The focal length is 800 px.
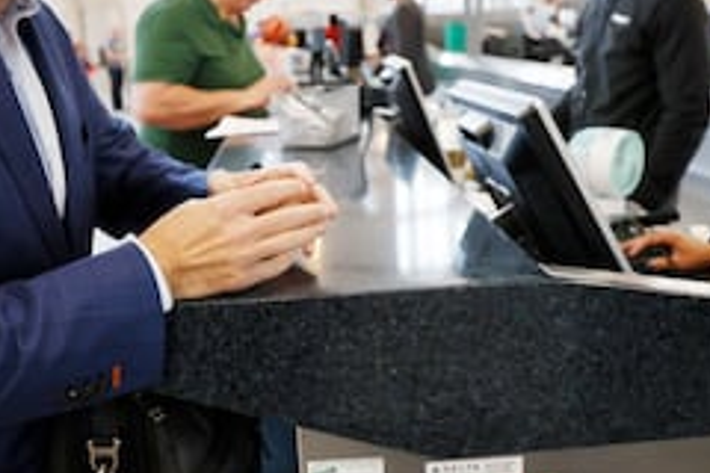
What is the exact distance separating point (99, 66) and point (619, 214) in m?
12.6

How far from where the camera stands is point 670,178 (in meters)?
2.78

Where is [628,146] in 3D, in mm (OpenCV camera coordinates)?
(571, -189, 1614)

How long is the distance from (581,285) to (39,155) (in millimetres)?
618

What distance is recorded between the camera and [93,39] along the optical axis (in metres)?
13.3

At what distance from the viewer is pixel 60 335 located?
0.75m

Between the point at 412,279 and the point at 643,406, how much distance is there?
28 centimetres

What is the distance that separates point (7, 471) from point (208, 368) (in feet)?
0.97

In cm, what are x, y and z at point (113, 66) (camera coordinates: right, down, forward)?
(-363, -261, 1230)

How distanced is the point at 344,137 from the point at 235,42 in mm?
1021

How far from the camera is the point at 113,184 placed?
4.20 feet

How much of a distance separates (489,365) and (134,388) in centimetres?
35

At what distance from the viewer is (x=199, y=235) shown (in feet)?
2.65

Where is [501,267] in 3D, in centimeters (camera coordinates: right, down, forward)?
(16, 3, 83)

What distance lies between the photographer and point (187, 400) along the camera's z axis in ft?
2.77

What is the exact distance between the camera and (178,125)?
8.77 ft

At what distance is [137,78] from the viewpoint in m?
2.68

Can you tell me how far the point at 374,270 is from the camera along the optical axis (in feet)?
2.86
